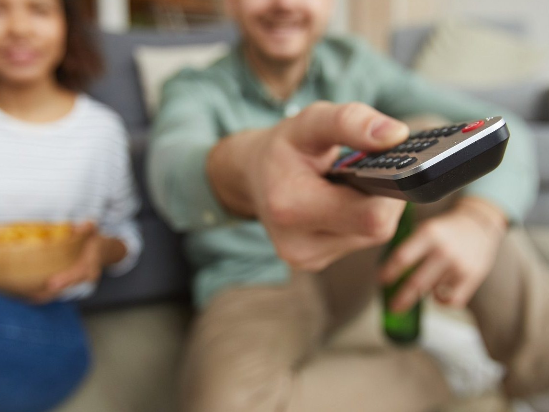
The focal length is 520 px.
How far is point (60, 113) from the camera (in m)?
0.756
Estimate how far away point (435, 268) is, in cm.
50.2
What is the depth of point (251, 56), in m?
0.745
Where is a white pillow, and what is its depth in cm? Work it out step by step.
Location: (476, 56)
Endpoints: (419, 53), (541, 61)
Size in the image = √((541 - 419)² + (61 - 53)²) = 122 px
Actual size ≈ 41.6 cm
Depth = focal length · actual size / size in the image = 520 · 41.6 / 122 = 177.3 cm
